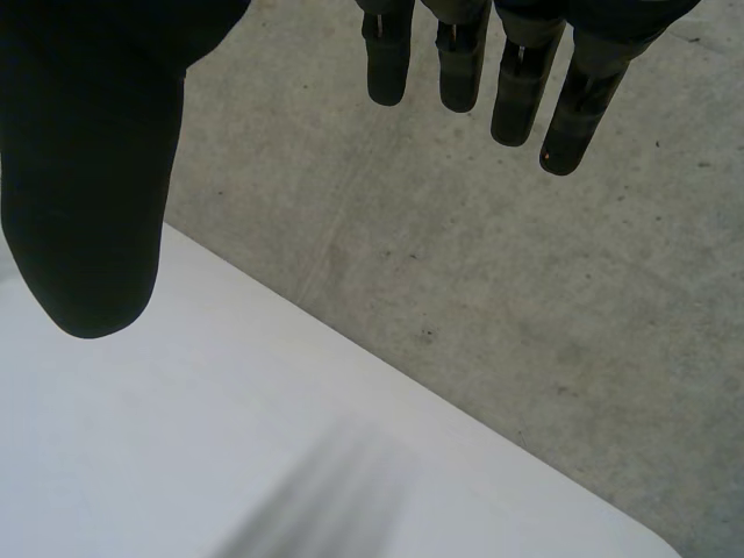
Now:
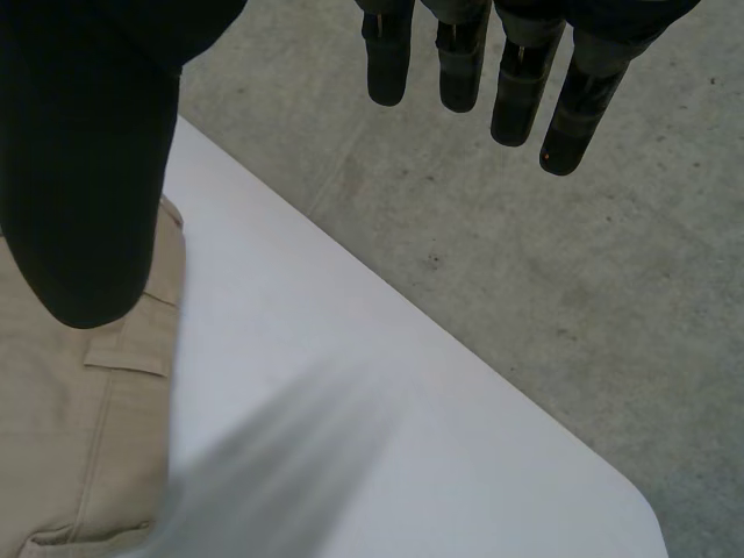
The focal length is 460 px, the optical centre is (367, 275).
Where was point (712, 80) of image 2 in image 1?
[656, 143]
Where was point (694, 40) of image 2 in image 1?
[633, 110]
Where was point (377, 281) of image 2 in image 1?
[374, 362]
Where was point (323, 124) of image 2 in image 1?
[304, 217]
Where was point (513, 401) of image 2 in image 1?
[526, 467]
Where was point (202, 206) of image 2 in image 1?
[195, 312]
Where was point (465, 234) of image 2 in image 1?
[454, 305]
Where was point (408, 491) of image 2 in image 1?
out of view
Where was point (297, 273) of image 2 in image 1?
[295, 368]
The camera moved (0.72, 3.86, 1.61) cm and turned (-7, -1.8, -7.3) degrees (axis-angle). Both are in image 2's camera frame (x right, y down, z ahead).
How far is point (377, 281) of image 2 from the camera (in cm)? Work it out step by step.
Match in image 1: (374, 362)
Lens distortion: small
Without the rotation = (374, 362) rotated by (7, 1.8, 7.3) degrees = (381, 306)
Parallax in y = 306 − 281 = 25 px
Pixels from centre = 306 − 275 = 31 px
Depth = (focal length × move down − pixels from centre × move ahead) / parallax = (460 × 3.86 − 31 × 1.61) / 25 = (1775.6 − 49.91) / 25 = 1725.69 / 25 = 69.0 cm
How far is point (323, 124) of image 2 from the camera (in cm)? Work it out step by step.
Match in image 1: (304, 217)
Lens distortion: small
Without the rotation = (304, 217) rotated by (7, 1.8, 7.3) degrees = (329, 152)
Parallax in y = 152 − 124 = 28 px
Pixels from centre = 152 − 275 = -123 px
Depth = (focal length × move down − pixels from centre × move ahead) / parallax = (460 × 3.86 − (-123) × 1.61) / 28 = (1775.6 − (-198.03)) / 28 = 1973.63 / 28 = 70.5 cm
